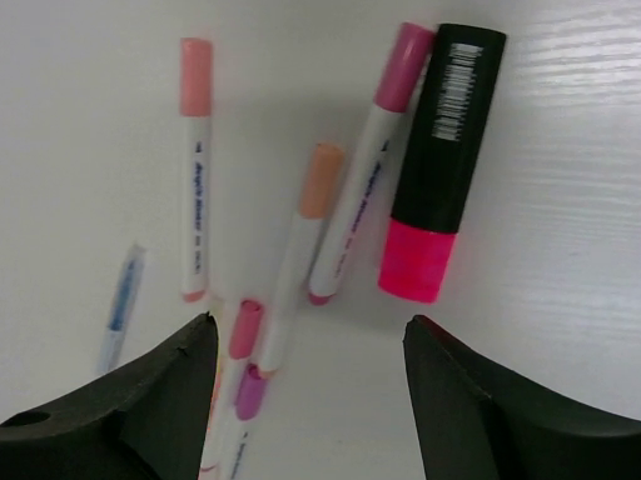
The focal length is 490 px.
viewer distance to the orange-capped pen at [304, 248]: 8.8 inches.
pink-capped pen (x, y): [195, 173]
the magenta-capped pen at [363, 185] distance to camera: 7.9 inches.
farther one between pixel [388, 58] and pixel [248, 231]: Pixel [248, 231].
3D dist pixel [82, 158] to pixel [172, 191]: 2.0 inches.
pixel [138, 418] or the blue pen farther away: The blue pen.
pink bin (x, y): Pink bin not visible.
